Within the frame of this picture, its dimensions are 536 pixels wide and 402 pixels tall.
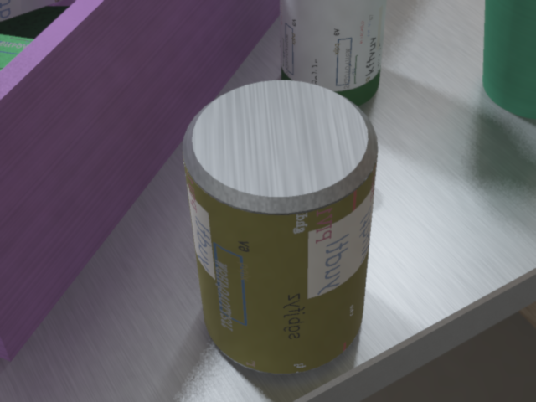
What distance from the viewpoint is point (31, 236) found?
1.229 ft

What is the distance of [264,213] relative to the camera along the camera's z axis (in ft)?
0.99

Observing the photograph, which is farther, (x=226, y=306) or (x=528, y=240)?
(x=528, y=240)

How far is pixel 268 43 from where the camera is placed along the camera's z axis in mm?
552

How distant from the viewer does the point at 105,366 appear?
1.265ft

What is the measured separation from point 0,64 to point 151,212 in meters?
0.10

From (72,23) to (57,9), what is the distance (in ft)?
0.52

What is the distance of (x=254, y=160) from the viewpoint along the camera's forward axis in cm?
31.6

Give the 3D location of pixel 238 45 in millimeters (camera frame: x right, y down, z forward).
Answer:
(-18, -94, 525)

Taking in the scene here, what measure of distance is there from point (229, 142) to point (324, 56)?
17.1 centimetres

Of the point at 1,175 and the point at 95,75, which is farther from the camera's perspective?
the point at 95,75

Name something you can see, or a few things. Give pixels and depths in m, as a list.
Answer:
- can [281,222]: 0.306 m

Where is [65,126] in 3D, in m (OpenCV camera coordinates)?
(-0.088, -0.032, 0.375)

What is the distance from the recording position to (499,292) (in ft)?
1.35

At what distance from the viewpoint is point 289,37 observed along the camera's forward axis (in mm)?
483

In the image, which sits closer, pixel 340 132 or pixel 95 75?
pixel 340 132

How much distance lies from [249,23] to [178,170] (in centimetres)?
11.6

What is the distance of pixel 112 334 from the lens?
0.40 meters
